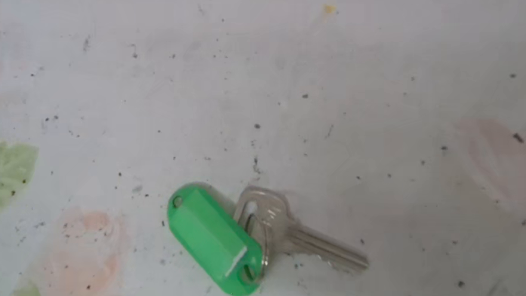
Input: What is the longest dimension of the green plastic tag in metres? Roughly is fine. Use a full sentence.
Output: Taking its longest dimension, the green plastic tag measures about 0.05 m.
Input: From this photo, how wide is the green plastic tag in metres? Roughly is fine. Use a full sentence.
Output: The physical width of the green plastic tag comes out to 0.02 m.
